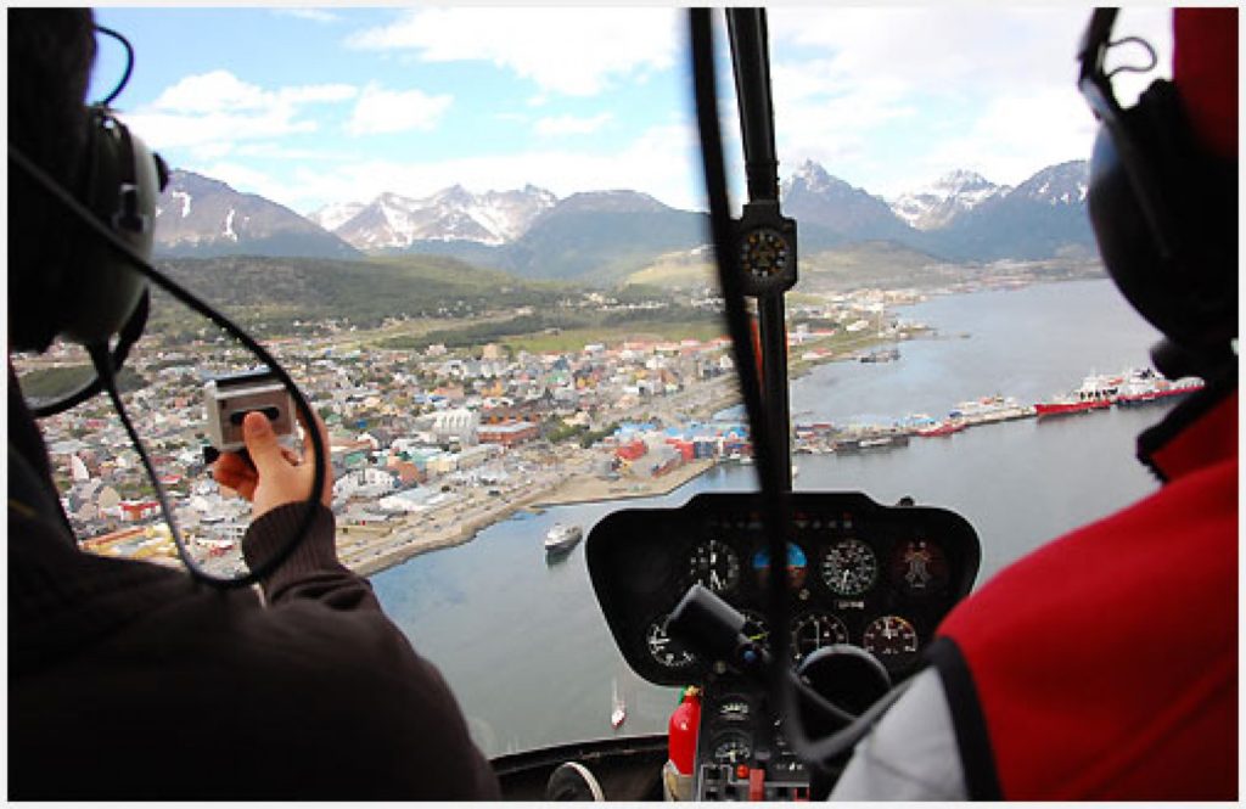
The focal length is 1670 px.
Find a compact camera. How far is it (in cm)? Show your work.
Location: (242, 403)
Opposite edges: (208, 416), (290, 395)
Size in pixels = √((290 − 208)² + (416 − 395)²) = 85 px
Real size ≈ 6.4 cm
Depth = focal length × real size / size in pixels = 1670 × 6.4 / 85 = 125.7 cm
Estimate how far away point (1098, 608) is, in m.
0.826
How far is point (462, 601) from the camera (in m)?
1.841
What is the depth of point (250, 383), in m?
1.284
